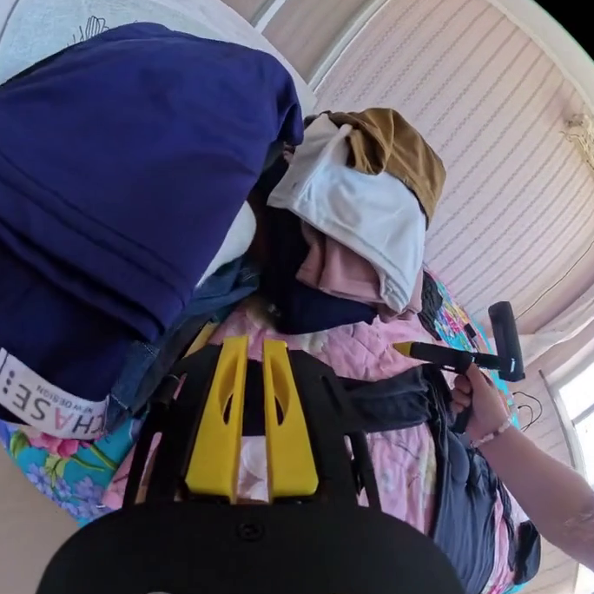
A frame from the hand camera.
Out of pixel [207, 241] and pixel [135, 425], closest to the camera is pixel [207, 241].
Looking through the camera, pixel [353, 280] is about 33cm away.
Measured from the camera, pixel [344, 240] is 31cm away.
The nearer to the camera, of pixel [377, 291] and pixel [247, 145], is pixel [247, 145].
